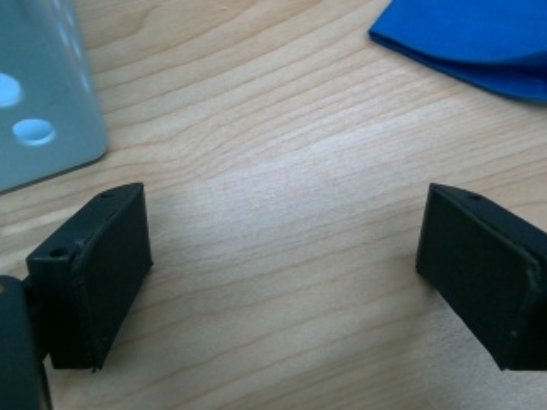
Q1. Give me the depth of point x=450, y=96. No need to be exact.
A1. 13 cm

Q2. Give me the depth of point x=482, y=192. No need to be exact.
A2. 11 cm

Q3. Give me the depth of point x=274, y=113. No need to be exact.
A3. 12 cm

